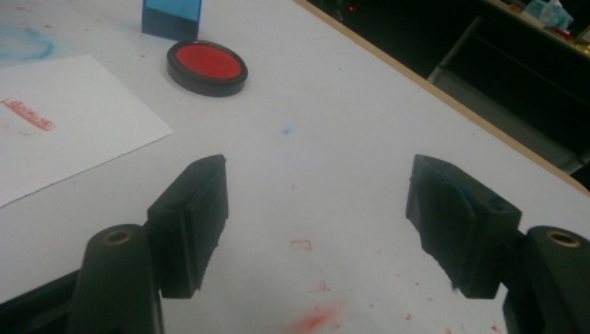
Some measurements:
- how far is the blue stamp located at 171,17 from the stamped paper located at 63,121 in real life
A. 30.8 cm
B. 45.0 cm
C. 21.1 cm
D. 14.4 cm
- D
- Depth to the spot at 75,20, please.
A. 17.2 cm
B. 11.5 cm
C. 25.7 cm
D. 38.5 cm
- C
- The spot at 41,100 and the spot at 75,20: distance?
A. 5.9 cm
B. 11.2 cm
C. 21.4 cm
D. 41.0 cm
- B
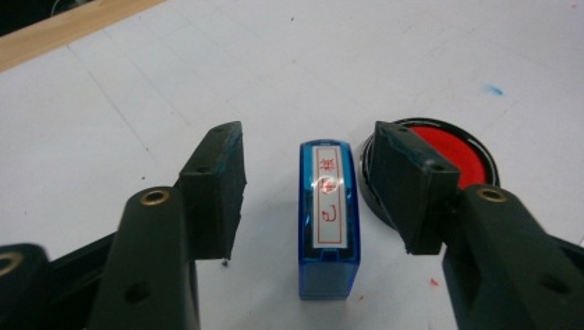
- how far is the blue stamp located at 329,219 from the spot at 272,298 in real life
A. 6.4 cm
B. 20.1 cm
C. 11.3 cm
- A
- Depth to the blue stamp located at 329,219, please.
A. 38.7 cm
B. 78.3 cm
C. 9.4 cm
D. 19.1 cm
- C
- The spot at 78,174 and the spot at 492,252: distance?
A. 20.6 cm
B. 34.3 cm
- A
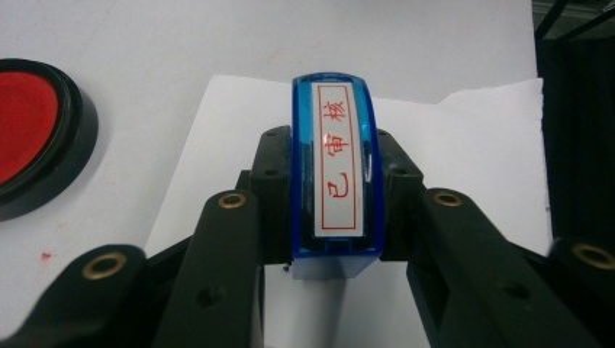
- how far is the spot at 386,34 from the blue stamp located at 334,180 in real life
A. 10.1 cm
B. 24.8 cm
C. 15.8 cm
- A
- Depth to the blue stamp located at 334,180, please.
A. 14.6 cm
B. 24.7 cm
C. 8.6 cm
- C
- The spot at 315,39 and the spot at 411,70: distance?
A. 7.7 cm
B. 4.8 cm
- B
